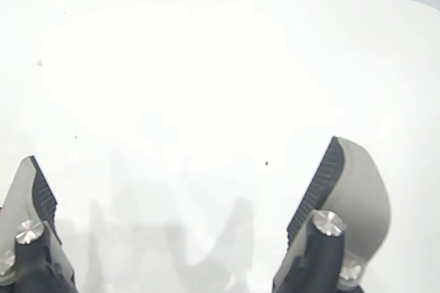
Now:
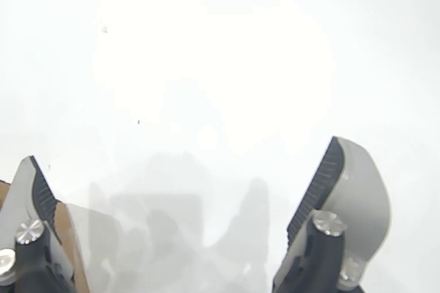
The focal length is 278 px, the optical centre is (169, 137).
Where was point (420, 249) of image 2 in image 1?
hidden
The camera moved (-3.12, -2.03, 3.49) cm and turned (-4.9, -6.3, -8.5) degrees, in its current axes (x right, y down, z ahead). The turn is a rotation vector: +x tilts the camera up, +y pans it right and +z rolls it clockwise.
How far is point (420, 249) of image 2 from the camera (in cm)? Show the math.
In image 1: hidden, so can't triangulate
Estimated depth ≈ 17.8 cm
